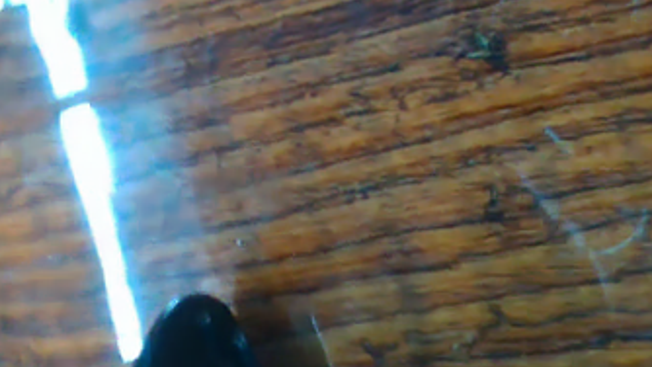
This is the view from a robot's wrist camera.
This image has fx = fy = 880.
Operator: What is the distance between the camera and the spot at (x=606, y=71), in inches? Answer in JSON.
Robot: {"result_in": 15.9}
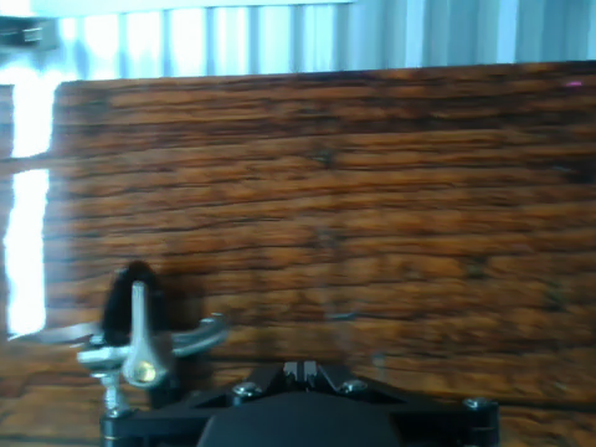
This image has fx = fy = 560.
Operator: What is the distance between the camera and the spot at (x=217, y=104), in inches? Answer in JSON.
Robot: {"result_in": 20.1}
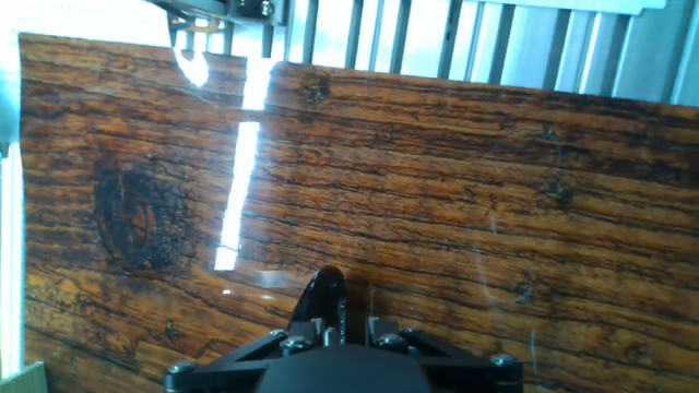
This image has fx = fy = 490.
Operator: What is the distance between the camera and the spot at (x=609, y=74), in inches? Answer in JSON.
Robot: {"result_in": 14.1}
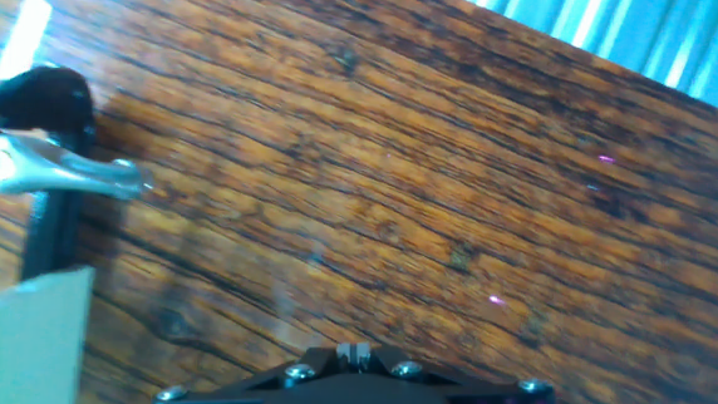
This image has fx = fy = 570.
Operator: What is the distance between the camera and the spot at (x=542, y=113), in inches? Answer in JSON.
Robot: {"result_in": 16.7}
